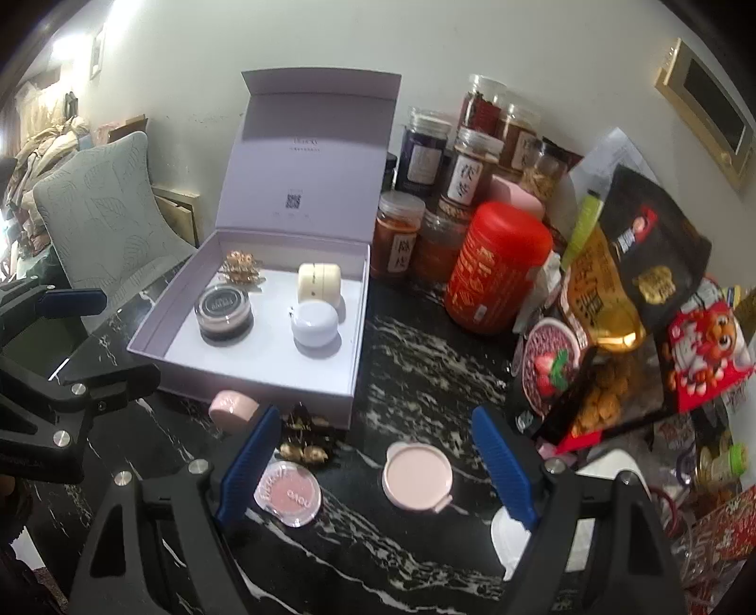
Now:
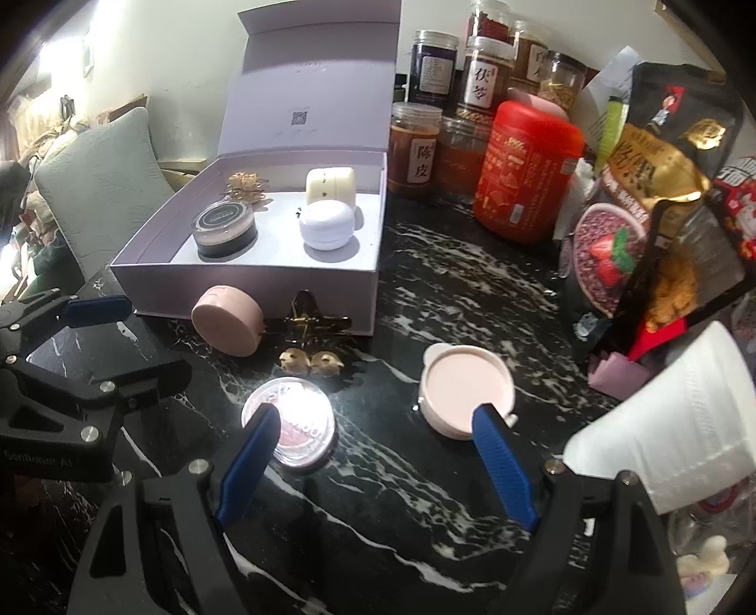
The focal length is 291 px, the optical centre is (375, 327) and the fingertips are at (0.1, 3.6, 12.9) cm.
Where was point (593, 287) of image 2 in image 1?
[532, 394]
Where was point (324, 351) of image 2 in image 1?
[314, 446]
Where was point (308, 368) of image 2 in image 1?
[302, 457]
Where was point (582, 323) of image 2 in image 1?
[521, 418]
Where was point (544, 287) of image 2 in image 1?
[496, 379]
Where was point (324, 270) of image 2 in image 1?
[314, 392]
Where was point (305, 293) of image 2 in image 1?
[300, 406]
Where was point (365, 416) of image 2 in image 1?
[342, 491]
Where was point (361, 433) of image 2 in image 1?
[340, 503]
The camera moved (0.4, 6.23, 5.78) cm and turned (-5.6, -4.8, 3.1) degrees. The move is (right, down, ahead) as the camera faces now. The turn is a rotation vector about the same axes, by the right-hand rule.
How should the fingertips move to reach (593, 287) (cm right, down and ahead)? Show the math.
In image 1: (532, 394)
Lens distortion: too large to triangulate
Depth ≈ 17.9 cm
Right of the camera ≈ 17.0 cm
Down from the camera ≈ -3.1 cm
Offset = (right, down, depth) - fingertips = (17.0, -3.1, 17.9) - (0.1, 3.6, 12.9) = (16.9, -6.7, 5.0) cm
Between the fingers? no
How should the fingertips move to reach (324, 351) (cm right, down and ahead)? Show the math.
In image 1: (314, 446)
Lens distortion: too large to triangulate
Depth ≈ 17.3 cm
Right of the camera = (x - centre x) × depth / focal length = (324 - 375) × 17.3 / 291 = -3.0 cm
Down from the camera = (y - centre y) × depth / focal length = (351 - 327) × 17.3 / 291 = 1.4 cm
Offset = (right, down, depth) - fingertips = (-3.0, 1.4, 17.3) - (0.1, 3.6, 12.9) = (-3.1, -2.2, 4.4) cm
Between the fingers? no
